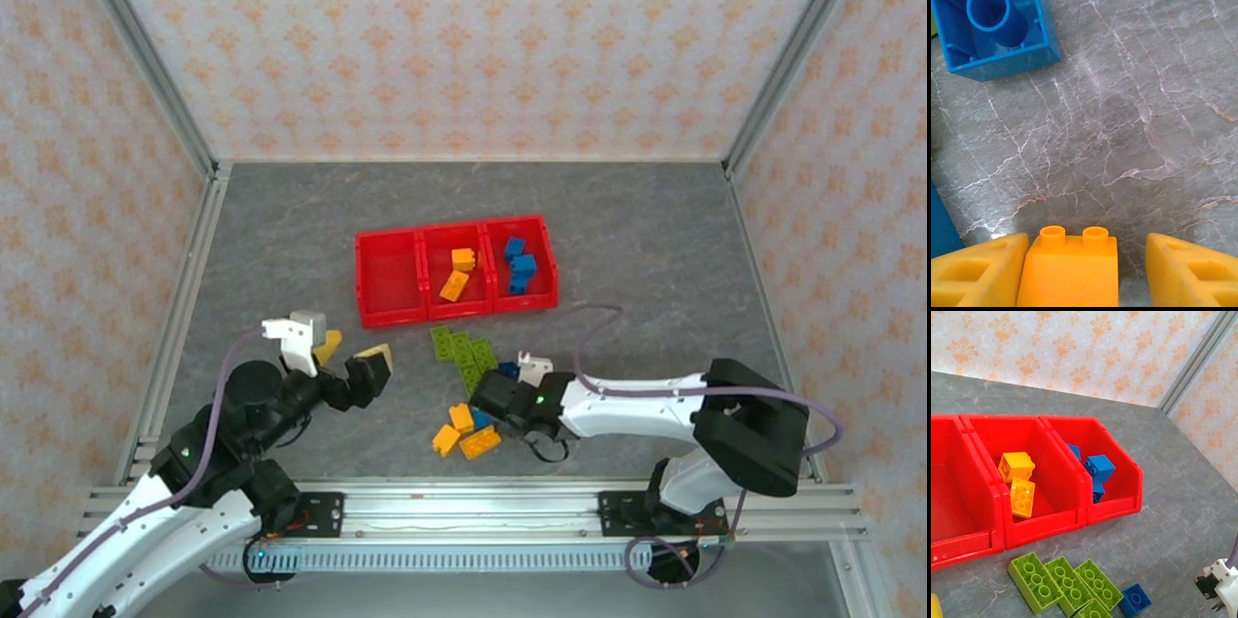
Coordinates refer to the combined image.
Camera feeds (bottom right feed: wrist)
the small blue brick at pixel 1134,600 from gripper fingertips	31.4 cm
